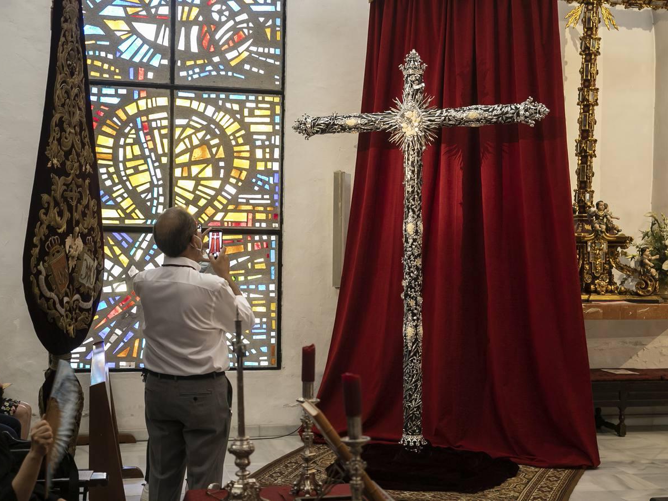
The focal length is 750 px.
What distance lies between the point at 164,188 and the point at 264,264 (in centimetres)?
92

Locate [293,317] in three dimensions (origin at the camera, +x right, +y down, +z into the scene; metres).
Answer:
(-0.30, 0.49, 5.56)

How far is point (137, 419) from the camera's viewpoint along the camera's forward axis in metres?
5.31

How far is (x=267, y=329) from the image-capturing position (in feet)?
18.2

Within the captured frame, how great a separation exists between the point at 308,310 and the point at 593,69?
2741 millimetres

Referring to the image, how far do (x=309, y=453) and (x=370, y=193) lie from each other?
3.33 meters

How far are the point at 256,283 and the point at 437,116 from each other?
1871 mm

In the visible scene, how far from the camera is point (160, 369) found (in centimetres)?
292

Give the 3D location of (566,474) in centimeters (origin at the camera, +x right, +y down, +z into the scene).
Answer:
(140, 135, 449)

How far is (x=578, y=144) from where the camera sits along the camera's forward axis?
549cm

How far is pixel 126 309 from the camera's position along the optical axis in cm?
540

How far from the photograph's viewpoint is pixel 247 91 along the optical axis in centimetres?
558

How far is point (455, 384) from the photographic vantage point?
5074 mm

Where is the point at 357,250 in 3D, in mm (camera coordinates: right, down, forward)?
(164, -2, 5311)

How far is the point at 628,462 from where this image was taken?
4731 millimetres

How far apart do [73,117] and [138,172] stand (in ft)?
7.72

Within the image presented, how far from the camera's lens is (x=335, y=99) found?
18.5ft

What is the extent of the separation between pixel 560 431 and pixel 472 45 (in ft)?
8.83
